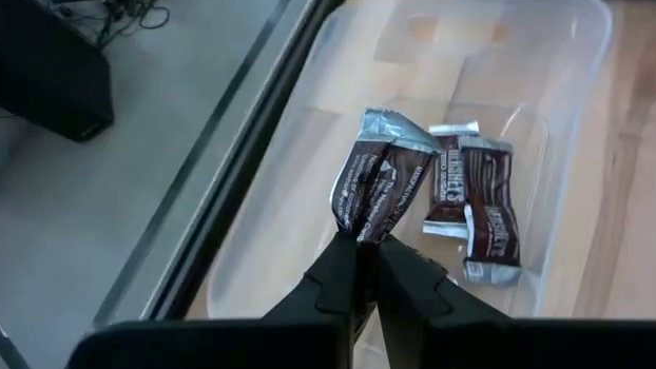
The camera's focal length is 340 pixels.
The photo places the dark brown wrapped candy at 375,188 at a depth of 10 centimetres.
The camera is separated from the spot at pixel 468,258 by 18 centimetres.
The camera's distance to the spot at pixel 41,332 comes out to 152 centimetres.
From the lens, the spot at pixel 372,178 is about 10 centimetres away.
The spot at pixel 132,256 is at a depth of 149 centimetres.
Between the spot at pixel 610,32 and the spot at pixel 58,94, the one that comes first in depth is the spot at pixel 610,32.
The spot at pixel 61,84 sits 170 centimetres from the camera.
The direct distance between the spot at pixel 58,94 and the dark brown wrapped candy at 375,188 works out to 210 centimetres.
